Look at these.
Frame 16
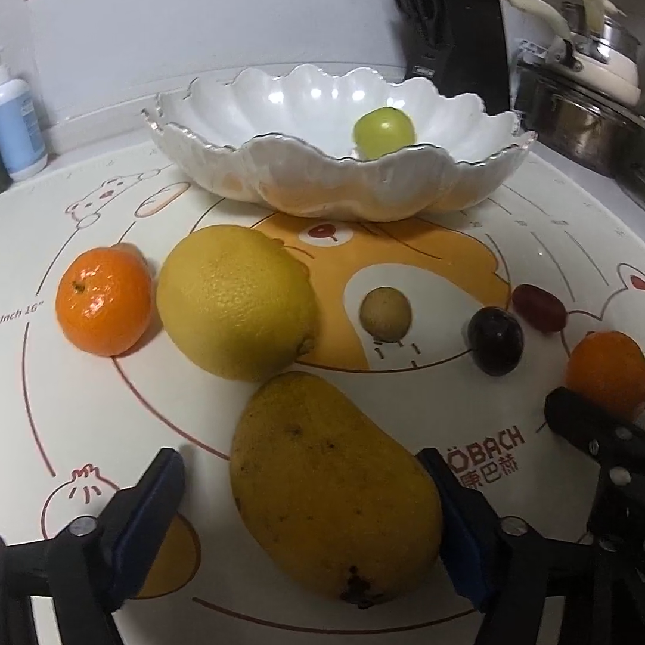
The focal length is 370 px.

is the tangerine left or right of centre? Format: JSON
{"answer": "left"}
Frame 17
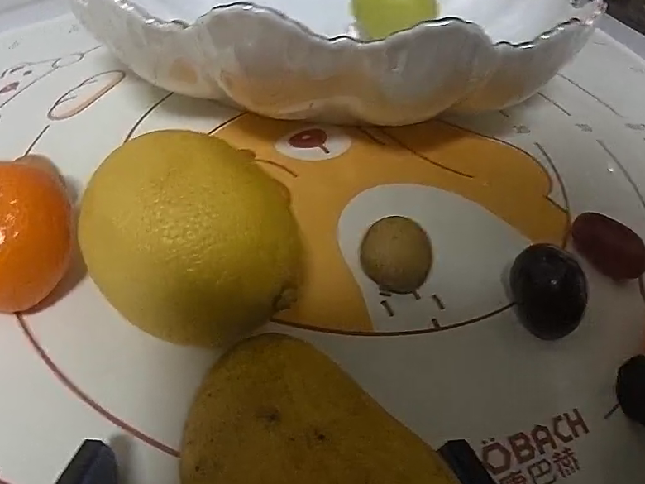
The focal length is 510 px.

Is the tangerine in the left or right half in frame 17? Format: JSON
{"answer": "left"}
